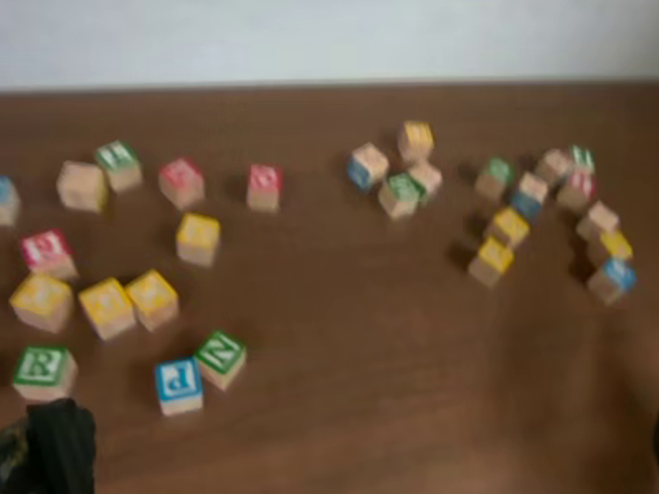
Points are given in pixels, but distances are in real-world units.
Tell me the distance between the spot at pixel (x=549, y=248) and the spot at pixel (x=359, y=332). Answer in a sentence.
The distance is about 259 millimeters.
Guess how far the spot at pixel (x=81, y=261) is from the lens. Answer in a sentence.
It's about 487 millimeters away.
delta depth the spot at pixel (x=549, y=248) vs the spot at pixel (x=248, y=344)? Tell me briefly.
130 millimeters, approximately.
